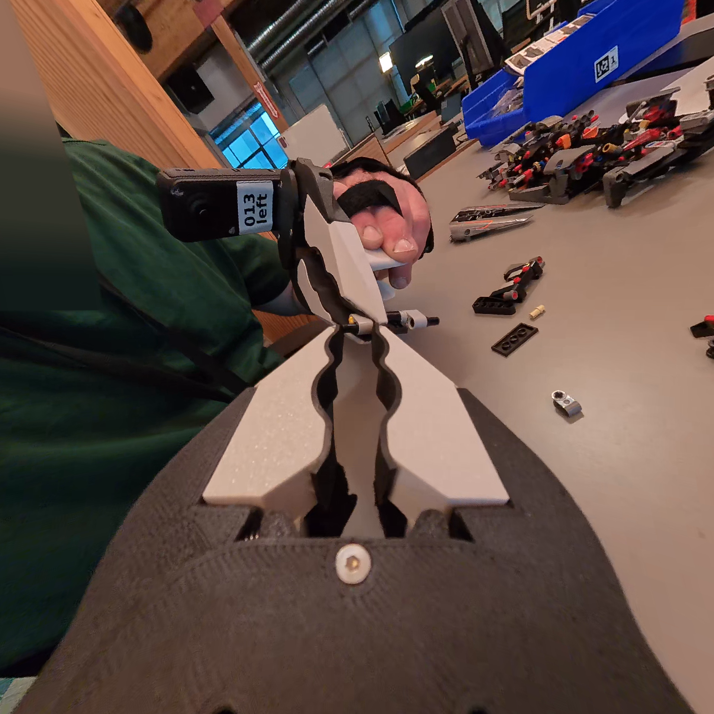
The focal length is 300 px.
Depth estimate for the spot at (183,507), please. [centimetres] From the lens, the spot at (183,507) is about 6.1 cm away.
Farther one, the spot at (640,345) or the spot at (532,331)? Measured from the camera, the farther of the spot at (640,345) and the spot at (532,331) is the spot at (532,331).
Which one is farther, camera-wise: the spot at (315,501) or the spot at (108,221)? In this photo, of the spot at (315,501) and the spot at (108,221), the more distant one is the spot at (108,221).
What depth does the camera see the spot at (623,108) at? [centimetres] From the lens, the spot at (623,108) is about 41.8 cm away.
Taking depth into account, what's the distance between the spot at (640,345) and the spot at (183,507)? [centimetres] In the real scene, the spot at (640,345) and the spot at (183,507) are separated by 24.0 cm, point to point.
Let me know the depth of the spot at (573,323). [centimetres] Measured from the camera, the spot at (573,323) is 21.7 cm away.
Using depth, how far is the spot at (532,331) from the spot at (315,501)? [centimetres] Measured point to point, the spot at (532,331) and the spot at (315,501) are 21.8 cm apart.
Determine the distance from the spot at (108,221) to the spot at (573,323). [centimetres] A string stretched from the spot at (108,221) to the spot at (573,323) would measure 40.6 cm.
